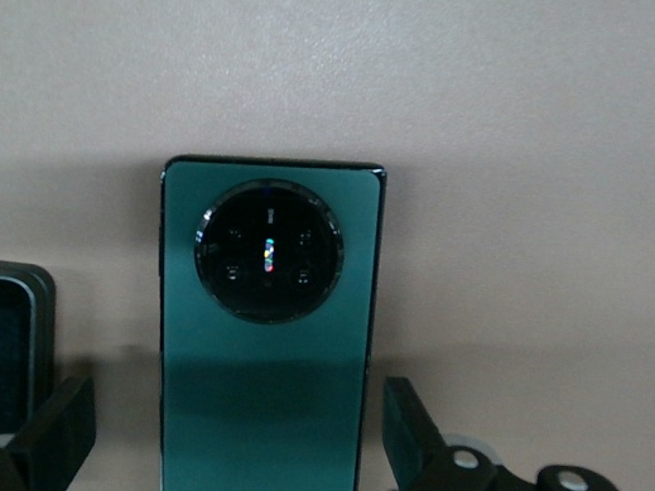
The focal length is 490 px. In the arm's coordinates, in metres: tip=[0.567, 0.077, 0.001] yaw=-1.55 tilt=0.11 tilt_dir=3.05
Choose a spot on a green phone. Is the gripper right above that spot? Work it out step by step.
Green phone: pixel (270, 325)
Spot straight below the gripper: (239, 388)
Offset right in the image ≈ 0.012 m
Offset up in the image ≈ 0.025 m
Image right, in the arm's axes = (cos(yaw), sin(yaw)) = (cos(-1.55), sin(-1.55)) = (0.021, -1.000)
Image up, in the arm's axes = (-sin(yaw), cos(yaw)) = (1.000, 0.021)
Move = offset right × image right + offset up × image up = 0.012 × (0.021, -1.000) + 0.025 × (1.000, 0.021) = (0.025, -0.011) m
Goal = tip + move = (0.567, 0.077) + (0.025, -0.011) = (0.592, 0.066) m
Length of the move = √(0.025² + (-0.011)²) = 0.027 m
Lined up (within 0.02 m)? 0.027 ≥ 0.02, so no
